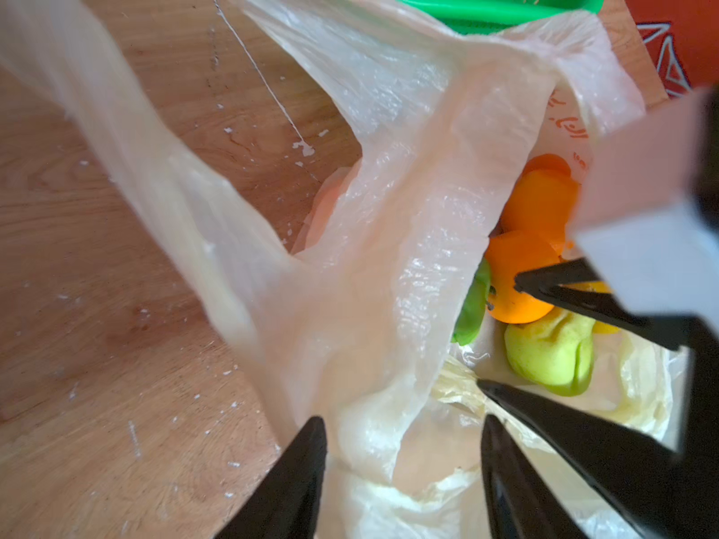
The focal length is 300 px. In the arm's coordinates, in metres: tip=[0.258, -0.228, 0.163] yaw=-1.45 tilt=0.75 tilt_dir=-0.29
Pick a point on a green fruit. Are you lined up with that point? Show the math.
Green fruit: at (549, 345)
Spot straight below the gripper: (330, 372)
Error right in the image ≈ 0.158 m
Error up in the image ≈ 0.017 m
Image right, in the arm's axes = (cos(yaw), sin(yaw)) = (cos(-1.45), sin(-1.45)) = (0.121, -0.993)
Image up, in the arm's axes = (-sin(yaw), cos(yaw)) = (0.993, 0.121)
Move = error right × image right + error up × image up = 0.158 × (0.121, -0.993) + 0.017 × (0.993, 0.121) = (0.036, -0.155) m
Goal = tip + move = (0.258, -0.228) + (0.036, -0.155) = (0.294, -0.383) m
Distance to move = √(0.036² + (-0.155)²) = 0.159 m
Lined up (within 0.02 m)? 0.159 ≥ 0.02, so no
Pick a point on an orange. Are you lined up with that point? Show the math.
Orange: at (519, 251)
Spot straight below the gripper: (330, 372)
Error right in the image ≈ 0.129 m
Error up in the image ≈ 0.083 m
Image right, in the arm's axes = (cos(yaw), sin(yaw)) = (cos(-1.45), sin(-1.45)) = (0.121, -0.993)
Image up, in the arm's axes = (-sin(yaw), cos(yaw)) = (0.993, 0.121)
Move = error right × image right + error up × image up = 0.129 × (0.121, -0.993) + 0.083 × (0.993, 0.121) = (0.098, -0.118) m
Goal = tip + move = (0.258, -0.228) + (0.098, -0.118) = (0.356, -0.346) m
Distance to move = √(0.098² + (-0.118)²) = 0.153 m
Lined up (within 0.02 m)? 0.153 ≥ 0.02, so no
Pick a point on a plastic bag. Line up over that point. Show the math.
Plastic bag: at (444, 85)
Spot straight below the gripper: (330, 372)
Error right in the image ≈ 0.030 m
Error up in the image ≈ 0.138 m
Image right, in the arm's axes = (cos(yaw), sin(yaw)) = (cos(-1.45), sin(-1.45)) = (0.121, -0.993)
Image up, in the arm's axes = (-sin(yaw), cos(yaw)) = (0.993, 0.121)
Move = error right × image right + error up × image up = 0.030 × (0.121, -0.993) + 0.138 × (0.993, 0.121) = (0.141, -0.013) m
Goal = tip + move = (0.258, -0.228) + (0.141, -0.013) = (0.399, -0.241) m
Distance to move = √(0.141² + (-0.013)²) = 0.142 m
Lined up before moving (within 0.02 m)? 0.142 ≥ 0.02, so no
